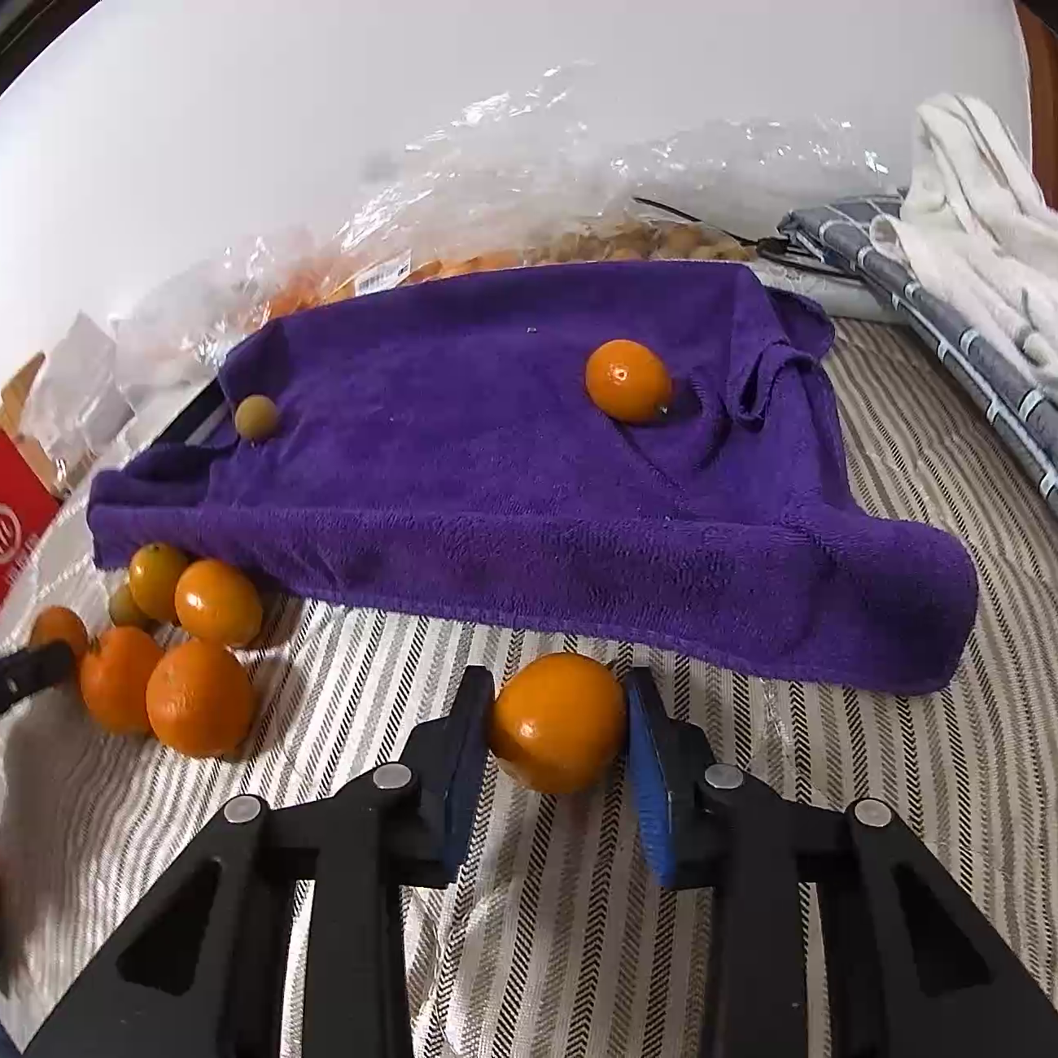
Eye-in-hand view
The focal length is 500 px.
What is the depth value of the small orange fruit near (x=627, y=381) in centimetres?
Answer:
Somewhere near 17.7 cm.
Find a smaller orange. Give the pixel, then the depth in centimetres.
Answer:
(x=558, y=721), 9.6 cm
